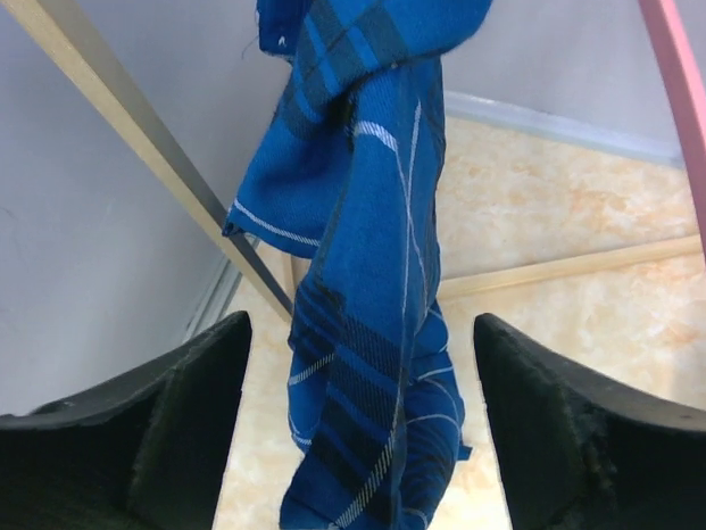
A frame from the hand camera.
Tell me how far into the scene point (466, 483) sits, measured from the camera. I need it in cm. A rough figure will do. Digits only.

50

How far is point (537, 159) from where the picture was taken? I need it in cm. A rough figure will do. Digits only.

66

So how far away from us is point (288, 513) in this picture? I need it in cm. A rough figure will do. Digits only.

12

